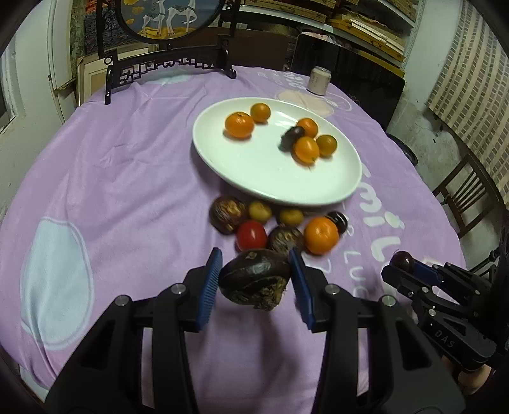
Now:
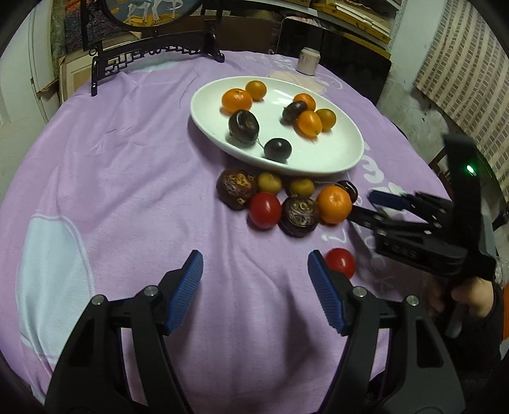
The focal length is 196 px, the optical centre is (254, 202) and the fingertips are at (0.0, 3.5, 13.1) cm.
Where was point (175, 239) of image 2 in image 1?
[168, 256]
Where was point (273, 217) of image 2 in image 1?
[257, 246]
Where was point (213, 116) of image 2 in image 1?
[215, 139]
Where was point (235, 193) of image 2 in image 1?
[225, 220]
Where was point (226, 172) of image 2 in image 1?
[219, 198]
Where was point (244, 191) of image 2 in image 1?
[233, 219]
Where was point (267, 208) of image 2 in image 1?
[252, 237]
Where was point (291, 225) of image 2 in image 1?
[275, 253]
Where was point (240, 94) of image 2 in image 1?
[242, 118]
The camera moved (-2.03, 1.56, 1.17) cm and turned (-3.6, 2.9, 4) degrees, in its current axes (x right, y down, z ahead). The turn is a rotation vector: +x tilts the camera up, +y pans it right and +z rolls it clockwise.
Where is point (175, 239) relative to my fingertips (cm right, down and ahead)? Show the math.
Same point in image 1: (168, 256)
Lens distortion: too large to triangulate
Estimated depth ≈ 15.4 cm
Right of the camera ≈ -6.7 cm
Down from the camera ≈ 3.1 cm
Offset = (right, down, depth) − fingertips = (-6.7, 3.1, 15.4) − (0.0, 3.5, 13.1) = (-6.7, -0.4, 2.3) cm
Between the fingers? no
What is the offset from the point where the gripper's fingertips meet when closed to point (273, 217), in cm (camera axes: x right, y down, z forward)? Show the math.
Same point in image 1: (257, 246)
Lens distortion: small
Without the rotation = (257, 246) rotated by (3.6, -2.9, -4) degrees = (250, 233)
Disparity in x = 250 − 273 = -23 px
Pixels from centre = 250 − 254 = -4 px
Depth = (focal length × move right − pixels from centre × move ahead) / disparity = (196 × (-2.03) − (-4) × 1.17) / (-23) = (-397.88 − (-4.68)) / (-23) = -393.2 / (-23) = 17.1 cm
Right of the camera = (x − centre x) × depth / focal length = (273 − 254) × 17.1 / 196 = 1.7 cm
Down from the camera = (y − centre y) × depth / focal length = (217 − 202) × 17.1 / 196 = 1.3 cm
Offset = (right, down, depth) − fingertips = (1.7, 1.3, 17.1) − (0.0, 3.5, 13.1) = (1.7, -2.2, 4.0) cm
Between the fingers? no
